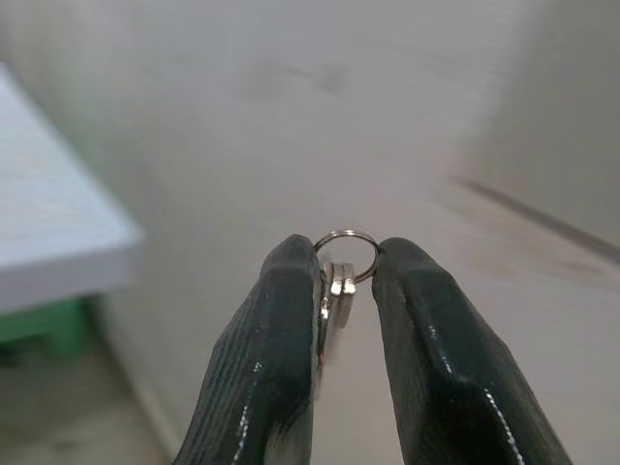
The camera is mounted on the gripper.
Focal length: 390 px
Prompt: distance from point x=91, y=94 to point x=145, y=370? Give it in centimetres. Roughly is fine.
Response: 62 cm

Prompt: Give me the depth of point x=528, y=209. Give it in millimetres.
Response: 241 mm

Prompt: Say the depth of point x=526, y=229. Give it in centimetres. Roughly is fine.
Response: 24 cm

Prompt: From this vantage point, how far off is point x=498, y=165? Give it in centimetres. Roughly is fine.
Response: 25 cm

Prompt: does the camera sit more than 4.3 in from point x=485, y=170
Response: yes

